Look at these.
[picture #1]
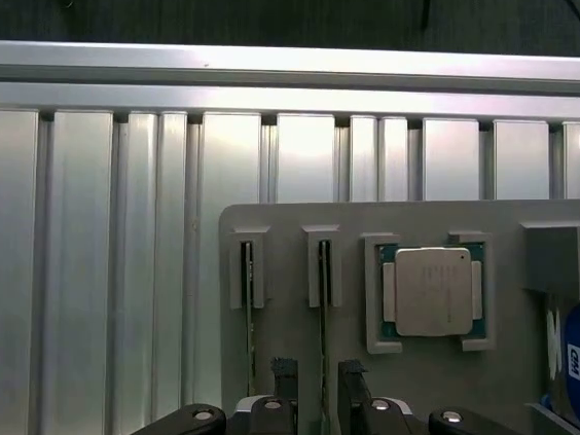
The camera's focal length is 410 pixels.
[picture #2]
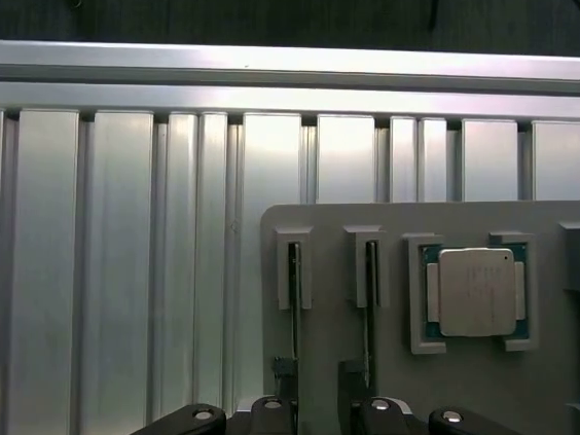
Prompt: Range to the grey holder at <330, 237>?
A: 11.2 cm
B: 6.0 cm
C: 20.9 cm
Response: C

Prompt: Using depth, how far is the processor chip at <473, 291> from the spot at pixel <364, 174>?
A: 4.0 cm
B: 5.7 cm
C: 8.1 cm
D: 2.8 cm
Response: C

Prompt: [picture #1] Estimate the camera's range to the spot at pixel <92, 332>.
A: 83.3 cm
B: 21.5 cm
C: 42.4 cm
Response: B

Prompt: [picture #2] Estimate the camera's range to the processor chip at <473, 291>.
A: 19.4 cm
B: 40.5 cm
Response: A

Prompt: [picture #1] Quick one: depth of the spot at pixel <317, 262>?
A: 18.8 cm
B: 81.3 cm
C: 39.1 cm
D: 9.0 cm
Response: A

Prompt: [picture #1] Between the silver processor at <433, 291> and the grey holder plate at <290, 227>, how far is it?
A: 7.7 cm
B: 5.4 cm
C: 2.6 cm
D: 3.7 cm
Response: A

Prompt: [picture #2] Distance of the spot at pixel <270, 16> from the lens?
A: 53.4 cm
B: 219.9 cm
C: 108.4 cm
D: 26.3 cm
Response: C

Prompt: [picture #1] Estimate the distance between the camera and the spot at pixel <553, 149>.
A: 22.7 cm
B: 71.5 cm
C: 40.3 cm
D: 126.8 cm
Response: A

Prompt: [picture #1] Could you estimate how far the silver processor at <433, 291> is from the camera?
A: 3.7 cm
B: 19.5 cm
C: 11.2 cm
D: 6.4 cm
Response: B

